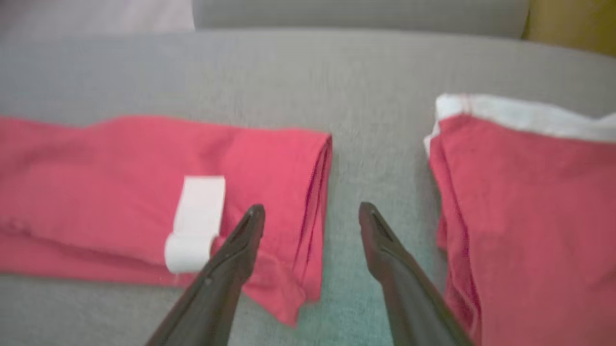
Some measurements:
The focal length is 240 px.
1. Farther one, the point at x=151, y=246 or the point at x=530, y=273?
the point at x=151, y=246
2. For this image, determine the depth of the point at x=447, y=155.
13.1 centimeters
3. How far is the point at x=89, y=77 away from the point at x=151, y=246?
27.8 centimeters
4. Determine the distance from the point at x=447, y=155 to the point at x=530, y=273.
7.1 centimeters
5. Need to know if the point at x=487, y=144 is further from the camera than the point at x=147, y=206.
no
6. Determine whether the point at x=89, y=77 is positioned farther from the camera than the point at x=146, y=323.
yes
